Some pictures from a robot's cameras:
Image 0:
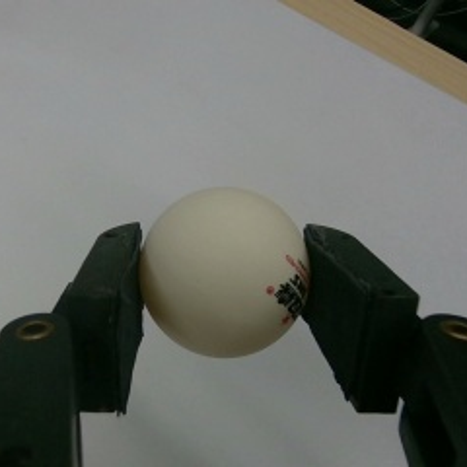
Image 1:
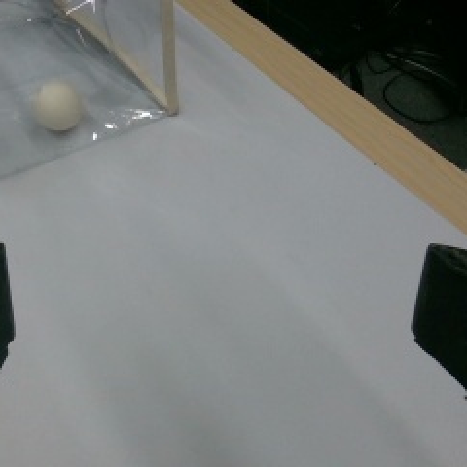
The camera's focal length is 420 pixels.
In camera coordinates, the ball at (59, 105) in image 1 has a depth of 13 inches.
